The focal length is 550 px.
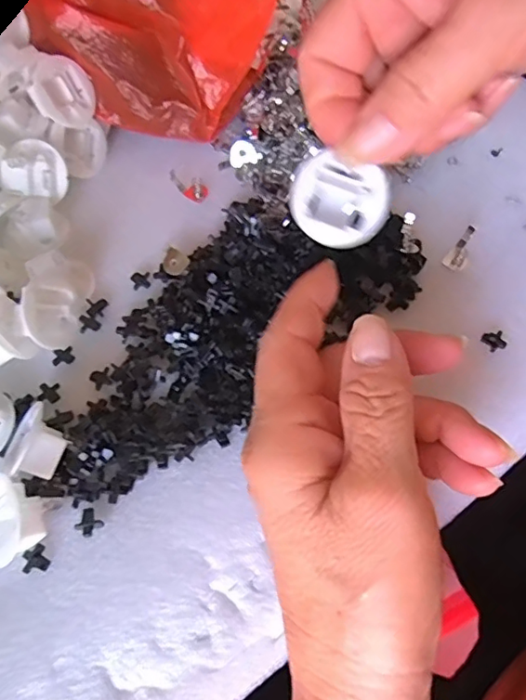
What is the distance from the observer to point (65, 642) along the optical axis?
200 mm

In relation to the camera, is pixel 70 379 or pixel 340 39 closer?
pixel 340 39

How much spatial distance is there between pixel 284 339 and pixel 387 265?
3.77 inches

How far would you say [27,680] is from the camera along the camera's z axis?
19.5 centimetres

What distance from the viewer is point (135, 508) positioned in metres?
0.219

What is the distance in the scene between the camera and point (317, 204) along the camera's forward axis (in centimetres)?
20.6

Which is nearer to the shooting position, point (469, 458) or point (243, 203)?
point (469, 458)

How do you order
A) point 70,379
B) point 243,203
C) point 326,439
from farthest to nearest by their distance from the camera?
1. point 243,203
2. point 70,379
3. point 326,439

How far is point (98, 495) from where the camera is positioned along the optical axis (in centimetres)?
22.0

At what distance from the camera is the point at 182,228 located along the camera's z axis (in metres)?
0.284

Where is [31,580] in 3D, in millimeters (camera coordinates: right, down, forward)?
(-88, 87, 208)

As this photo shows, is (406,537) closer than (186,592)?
Yes

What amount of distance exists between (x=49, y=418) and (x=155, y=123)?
16.5 cm

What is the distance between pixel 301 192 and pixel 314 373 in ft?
0.211

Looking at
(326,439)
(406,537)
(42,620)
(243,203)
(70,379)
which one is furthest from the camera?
(243,203)

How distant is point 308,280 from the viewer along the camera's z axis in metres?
0.206

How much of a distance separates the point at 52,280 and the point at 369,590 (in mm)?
185

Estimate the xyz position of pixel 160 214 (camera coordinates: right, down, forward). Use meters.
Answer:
(-0.054, -0.071, 0.290)

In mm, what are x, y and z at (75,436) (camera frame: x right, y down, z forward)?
(-78, 36, 229)

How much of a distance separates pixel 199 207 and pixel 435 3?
0.155 meters

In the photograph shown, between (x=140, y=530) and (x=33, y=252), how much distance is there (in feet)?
0.489

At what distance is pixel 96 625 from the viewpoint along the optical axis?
0.201m

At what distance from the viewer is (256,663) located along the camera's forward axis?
20.1cm
